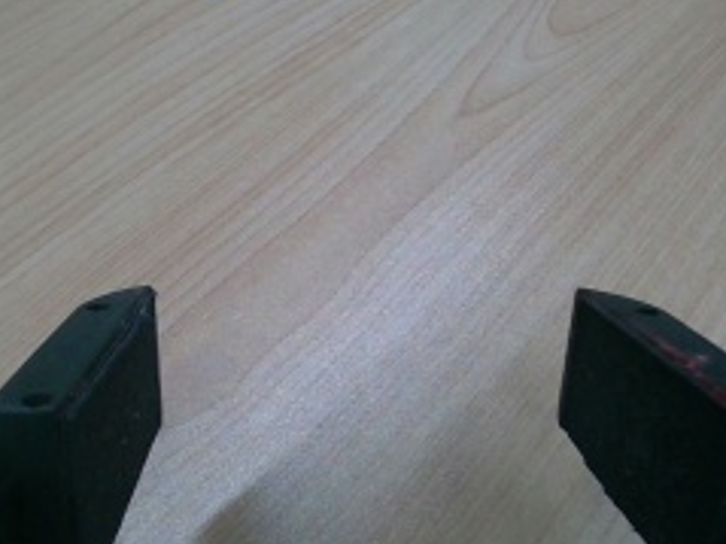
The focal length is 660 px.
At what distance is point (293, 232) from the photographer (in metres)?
0.161

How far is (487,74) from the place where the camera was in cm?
19.9

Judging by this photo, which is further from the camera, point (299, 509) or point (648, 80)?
point (648, 80)

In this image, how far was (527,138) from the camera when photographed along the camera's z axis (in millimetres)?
181

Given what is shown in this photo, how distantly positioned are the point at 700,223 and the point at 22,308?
160 mm

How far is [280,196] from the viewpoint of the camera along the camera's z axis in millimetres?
168

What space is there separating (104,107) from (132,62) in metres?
0.022

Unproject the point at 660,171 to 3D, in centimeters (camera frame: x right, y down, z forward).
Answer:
(7.3, -2.5, 17.1)

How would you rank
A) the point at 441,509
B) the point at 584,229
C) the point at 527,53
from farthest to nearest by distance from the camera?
the point at 527,53 > the point at 584,229 > the point at 441,509

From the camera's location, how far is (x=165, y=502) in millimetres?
118

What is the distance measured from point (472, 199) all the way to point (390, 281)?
0.033 metres

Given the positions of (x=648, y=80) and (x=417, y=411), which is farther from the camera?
(x=648, y=80)

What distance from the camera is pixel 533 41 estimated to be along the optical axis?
0.208 meters

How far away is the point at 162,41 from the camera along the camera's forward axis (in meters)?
0.212

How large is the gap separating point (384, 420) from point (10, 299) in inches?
3.70

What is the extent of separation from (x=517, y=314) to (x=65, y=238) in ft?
0.366

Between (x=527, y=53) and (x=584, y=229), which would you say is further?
(x=527, y=53)

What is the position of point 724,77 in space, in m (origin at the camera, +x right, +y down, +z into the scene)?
(0.099, -0.054, 0.195)

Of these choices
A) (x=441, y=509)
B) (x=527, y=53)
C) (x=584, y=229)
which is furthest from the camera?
(x=527, y=53)

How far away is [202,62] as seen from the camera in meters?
0.204

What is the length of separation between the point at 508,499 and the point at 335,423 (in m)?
0.034

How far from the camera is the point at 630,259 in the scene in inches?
6.07

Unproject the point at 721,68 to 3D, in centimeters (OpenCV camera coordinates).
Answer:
(10.0, -5.7, 19.7)
